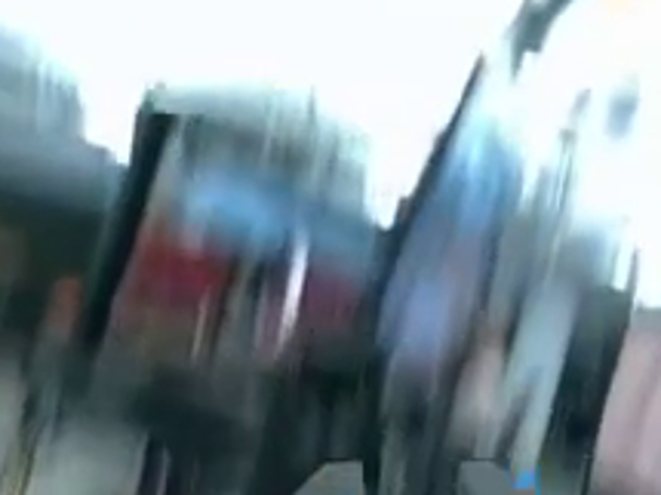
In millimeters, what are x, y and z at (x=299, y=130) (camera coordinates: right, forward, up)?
(-124, 4015, 456)

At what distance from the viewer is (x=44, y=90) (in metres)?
4.253

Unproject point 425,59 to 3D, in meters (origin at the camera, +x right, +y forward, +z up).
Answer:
(0.364, 3.901, 0.711)

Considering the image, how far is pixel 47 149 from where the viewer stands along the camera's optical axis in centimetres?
446.2

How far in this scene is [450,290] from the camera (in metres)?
1.318

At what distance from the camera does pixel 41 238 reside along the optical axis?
4.508 m

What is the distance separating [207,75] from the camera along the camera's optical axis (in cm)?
408.9

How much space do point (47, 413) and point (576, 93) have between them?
2888 mm

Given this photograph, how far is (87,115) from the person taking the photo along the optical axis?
421.4 centimetres

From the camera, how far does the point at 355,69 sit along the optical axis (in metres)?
3.964

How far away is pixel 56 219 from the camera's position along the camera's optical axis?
4.515m

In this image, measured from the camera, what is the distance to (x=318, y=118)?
4.012 metres

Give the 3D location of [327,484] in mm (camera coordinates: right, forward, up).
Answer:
(0, 98, -24)

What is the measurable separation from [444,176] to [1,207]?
3.616 meters
